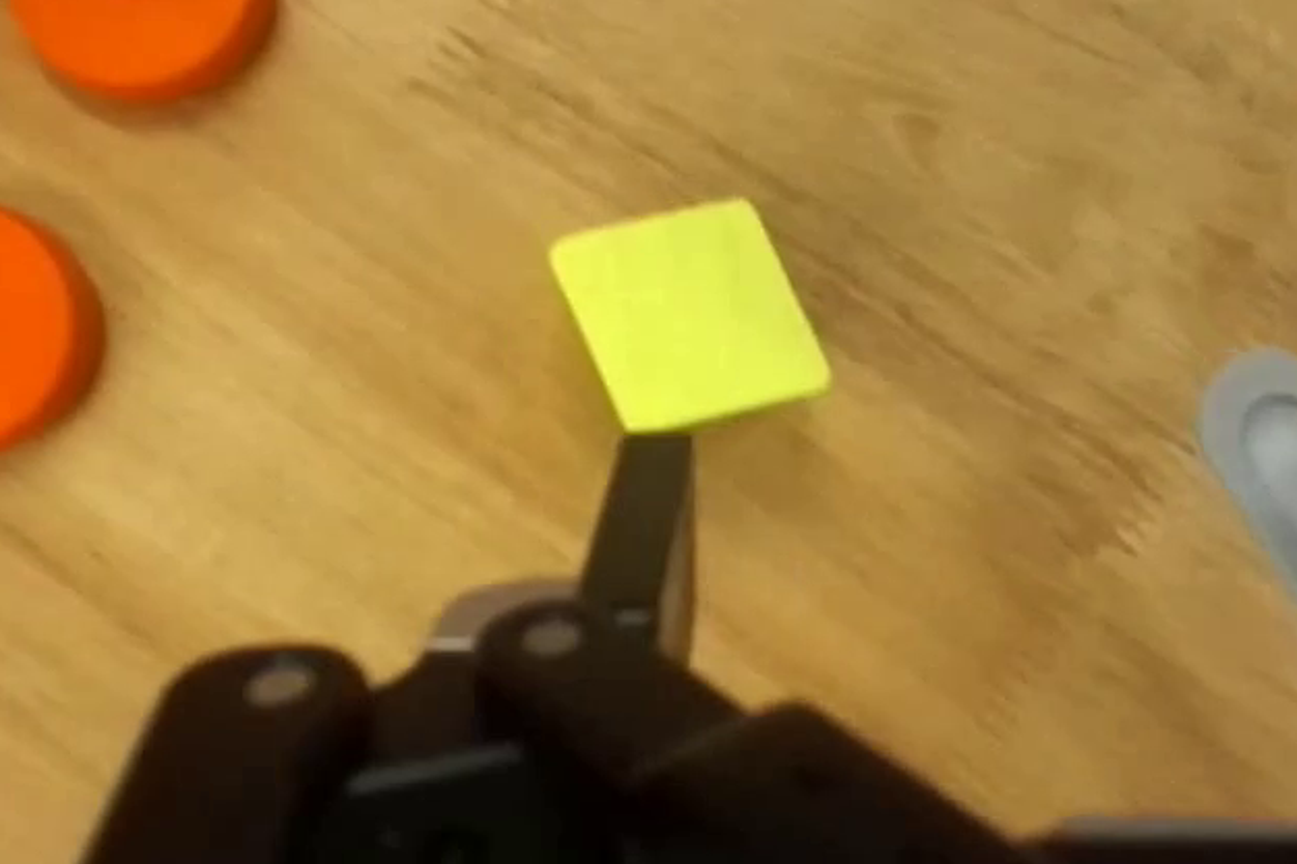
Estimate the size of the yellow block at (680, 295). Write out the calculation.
Real size ≈ 2.9 cm
Endpoints: (646, 217), (733, 414)
Size in pixels = √((733 − 646)² + (414 − 217)²) = 215 px
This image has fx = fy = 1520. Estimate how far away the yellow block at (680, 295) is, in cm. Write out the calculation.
Distance from the camera = focal length × real size / size in pixels = 1520 × 2.9 / 215 = 20.5 cm
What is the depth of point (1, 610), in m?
0.224
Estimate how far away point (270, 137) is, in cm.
23.4
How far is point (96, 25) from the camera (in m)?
0.222
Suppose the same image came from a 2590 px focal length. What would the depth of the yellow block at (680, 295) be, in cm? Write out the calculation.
Distance from the camera = focal length × real size / size in pixels = 2590 × 2.9 / 215 = 34.9 cm
